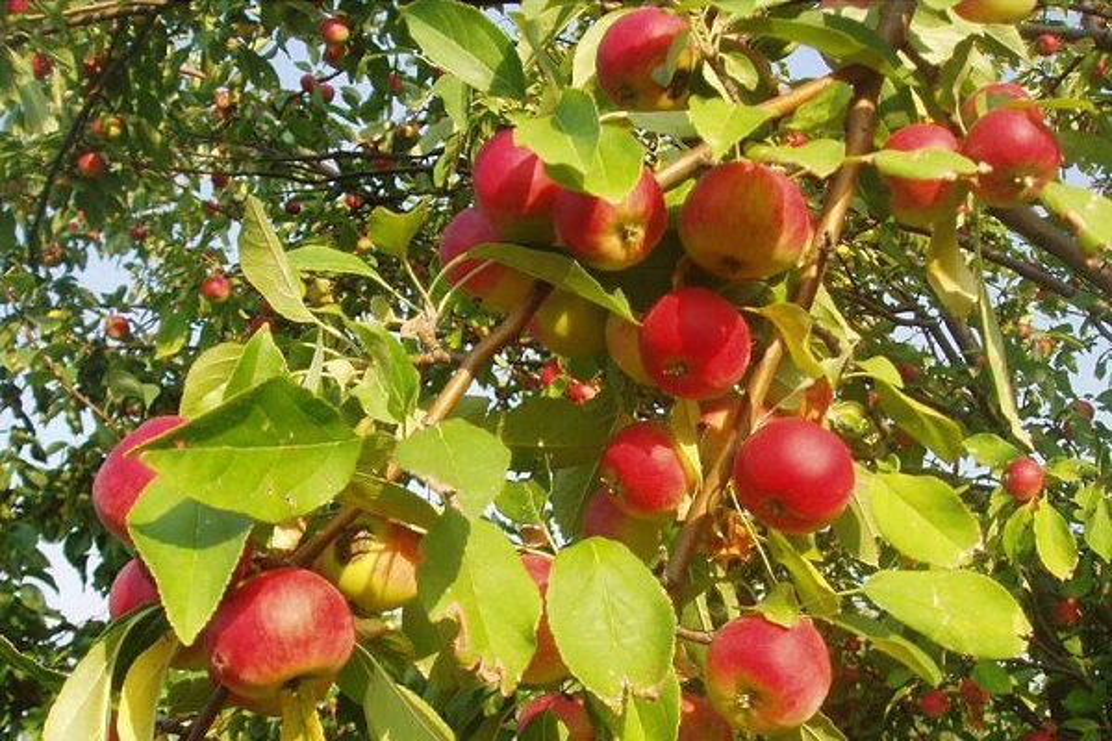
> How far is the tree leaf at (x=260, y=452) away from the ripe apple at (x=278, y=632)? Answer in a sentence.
The 3D distance between the tree leaf at (x=260, y=452) and the ripe apple at (x=278, y=632) comes to 3.5 inches.
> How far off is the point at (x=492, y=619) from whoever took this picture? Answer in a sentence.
The camera is separated from the point at (x=492, y=619) by 26.7 inches.
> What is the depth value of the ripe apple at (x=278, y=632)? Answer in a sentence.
From where the picture was taken, the ripe apple at (x=278, y=632) is about 27.1 inches away.
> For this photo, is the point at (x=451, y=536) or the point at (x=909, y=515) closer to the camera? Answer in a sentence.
In this photo, of the point at (x=451, y=536) and the point at (x=909, y=515), the one closer to the camera is the point at (x=451, y=536).
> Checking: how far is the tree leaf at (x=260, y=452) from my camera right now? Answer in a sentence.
The tree leaf at (x=260, y=452) is at a depth of 25.2 inches.
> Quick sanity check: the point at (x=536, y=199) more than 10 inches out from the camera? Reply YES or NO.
YES
